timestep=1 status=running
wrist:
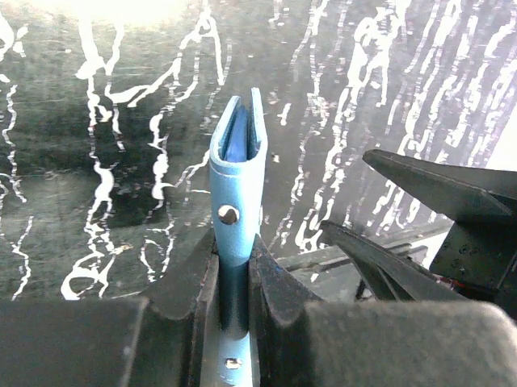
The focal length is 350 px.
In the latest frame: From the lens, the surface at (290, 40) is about 231 mm away.
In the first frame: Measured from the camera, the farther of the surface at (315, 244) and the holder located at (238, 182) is the surface at (315, 244).
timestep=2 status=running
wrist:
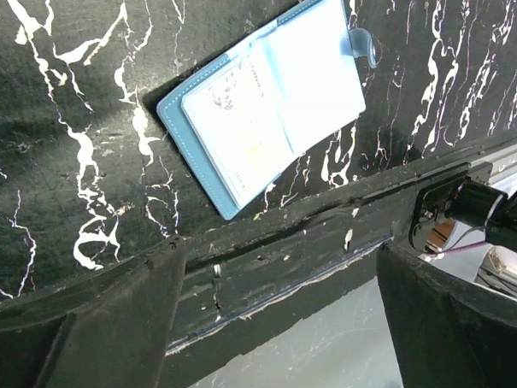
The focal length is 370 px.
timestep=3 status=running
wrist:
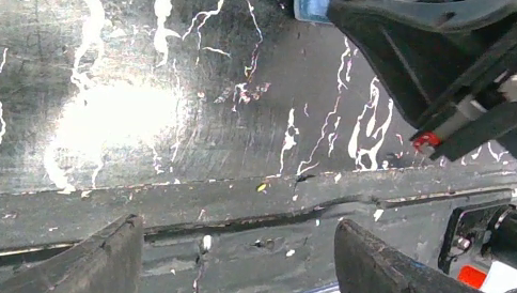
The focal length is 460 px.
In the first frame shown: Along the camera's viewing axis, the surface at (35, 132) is 152 mm out.
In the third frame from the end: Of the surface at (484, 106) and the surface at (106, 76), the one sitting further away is the surface at (484, 106).
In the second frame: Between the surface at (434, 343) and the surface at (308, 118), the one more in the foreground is the surface at (434, 343).
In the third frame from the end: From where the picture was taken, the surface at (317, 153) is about 302 mm away.
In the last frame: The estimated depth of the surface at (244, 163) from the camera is 278 mm.
